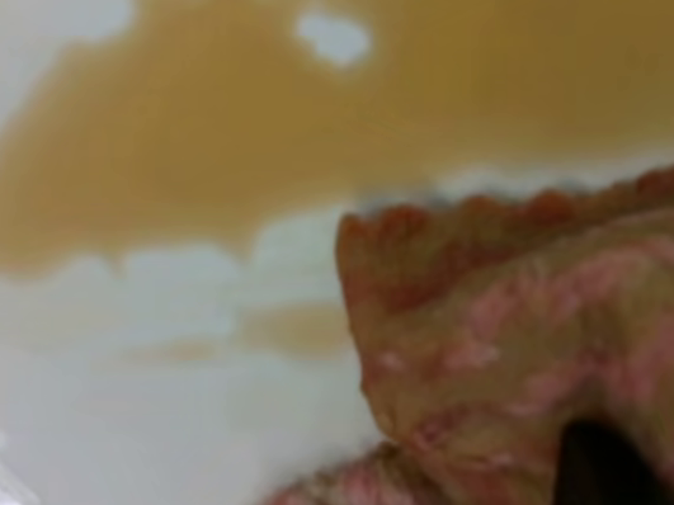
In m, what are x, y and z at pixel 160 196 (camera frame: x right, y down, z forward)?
(-0.033, -0.011, 0.144)

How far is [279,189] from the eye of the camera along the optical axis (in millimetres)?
144

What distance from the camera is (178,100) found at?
0.464 feet

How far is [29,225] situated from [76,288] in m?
0.015

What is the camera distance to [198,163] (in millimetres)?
143

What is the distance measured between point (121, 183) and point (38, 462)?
60mm

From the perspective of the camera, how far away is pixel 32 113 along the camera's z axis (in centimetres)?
14.3

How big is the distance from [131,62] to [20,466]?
0.272 feet

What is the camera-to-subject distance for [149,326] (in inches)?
5.85

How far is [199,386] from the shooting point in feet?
0.493

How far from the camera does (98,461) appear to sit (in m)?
0.153

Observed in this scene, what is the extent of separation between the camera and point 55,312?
14.9cm

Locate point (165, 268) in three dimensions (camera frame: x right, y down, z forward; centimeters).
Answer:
(-3.3, 0.3, 14.7)

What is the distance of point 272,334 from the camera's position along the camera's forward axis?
14.8cm

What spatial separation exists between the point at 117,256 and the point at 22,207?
0.78 inches

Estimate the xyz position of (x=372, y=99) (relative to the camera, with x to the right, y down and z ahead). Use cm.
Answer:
(0.6, -2.8, 14.1)

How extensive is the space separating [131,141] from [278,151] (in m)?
0.027
